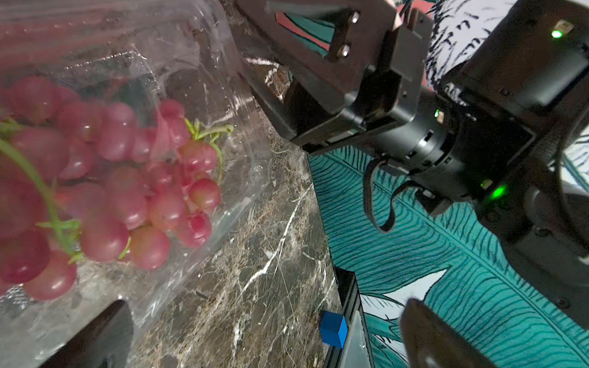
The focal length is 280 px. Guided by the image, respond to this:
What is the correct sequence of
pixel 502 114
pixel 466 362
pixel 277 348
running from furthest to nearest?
pixel 277 348, pixel 502 114, pixel 466 362

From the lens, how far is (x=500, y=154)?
0.607 feet

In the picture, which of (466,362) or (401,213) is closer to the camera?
(466,362)

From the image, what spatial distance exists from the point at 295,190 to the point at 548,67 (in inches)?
10.81

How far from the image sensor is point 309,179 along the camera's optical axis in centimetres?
42.4

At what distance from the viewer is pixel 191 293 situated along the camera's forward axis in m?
0.224

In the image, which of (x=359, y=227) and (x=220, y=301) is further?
(x=359, y=227)

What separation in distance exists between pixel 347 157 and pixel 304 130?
317mm

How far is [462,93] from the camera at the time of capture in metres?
0.183

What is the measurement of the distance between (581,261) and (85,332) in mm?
204

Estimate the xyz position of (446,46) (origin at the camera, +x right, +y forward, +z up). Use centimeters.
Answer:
(19.2, 36.3, 16.5)

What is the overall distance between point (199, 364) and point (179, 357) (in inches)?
0.97

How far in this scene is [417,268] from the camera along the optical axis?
529mm

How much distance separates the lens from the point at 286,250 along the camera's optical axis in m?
0.360

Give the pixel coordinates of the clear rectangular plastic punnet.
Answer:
[47,15]

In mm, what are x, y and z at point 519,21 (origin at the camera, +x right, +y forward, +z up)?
(119, 156, 82)

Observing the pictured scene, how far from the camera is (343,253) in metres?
0.586

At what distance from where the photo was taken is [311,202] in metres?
0.429
